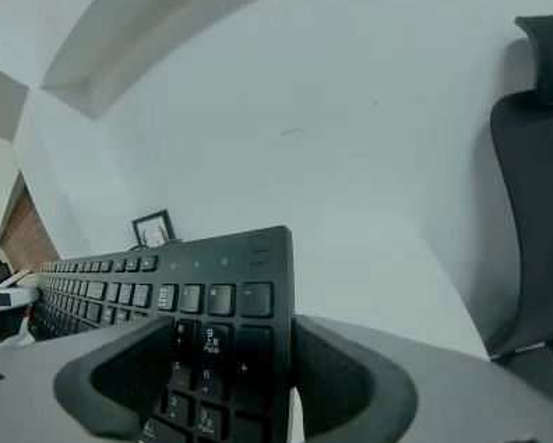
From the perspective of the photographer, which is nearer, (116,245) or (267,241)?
(267,241)

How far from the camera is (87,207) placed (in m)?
0.466

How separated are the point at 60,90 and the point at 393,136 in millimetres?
922

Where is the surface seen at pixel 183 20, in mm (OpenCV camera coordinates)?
(-194, -473, 339)

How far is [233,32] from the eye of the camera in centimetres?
34.6

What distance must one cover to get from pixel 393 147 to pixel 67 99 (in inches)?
35.97

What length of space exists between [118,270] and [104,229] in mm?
566

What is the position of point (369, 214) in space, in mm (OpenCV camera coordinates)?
(205, -14, 458)

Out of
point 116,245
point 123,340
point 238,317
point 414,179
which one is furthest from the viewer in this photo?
point 116,245

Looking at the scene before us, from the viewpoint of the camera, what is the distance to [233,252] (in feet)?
0.357

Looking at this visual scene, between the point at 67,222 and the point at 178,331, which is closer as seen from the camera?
the point at 178,331

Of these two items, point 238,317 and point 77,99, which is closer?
point 238,317

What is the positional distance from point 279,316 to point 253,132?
41.6cm

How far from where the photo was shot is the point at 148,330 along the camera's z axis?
0.079 meters

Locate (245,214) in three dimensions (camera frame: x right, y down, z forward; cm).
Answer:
(-7.8, -1.7, 52.1)

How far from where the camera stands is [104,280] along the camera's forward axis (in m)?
0.124

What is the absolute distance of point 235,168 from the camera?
1.565 feet

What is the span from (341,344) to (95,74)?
0.843 m

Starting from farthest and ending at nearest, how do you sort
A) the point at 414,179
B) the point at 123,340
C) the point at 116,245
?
the point at 116,245
the point at 414,179
the point at 123,340

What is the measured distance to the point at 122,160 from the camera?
0.535 metres

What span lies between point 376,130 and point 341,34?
0.198 m

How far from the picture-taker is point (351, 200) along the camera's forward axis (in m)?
0.454

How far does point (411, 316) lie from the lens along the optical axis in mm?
313
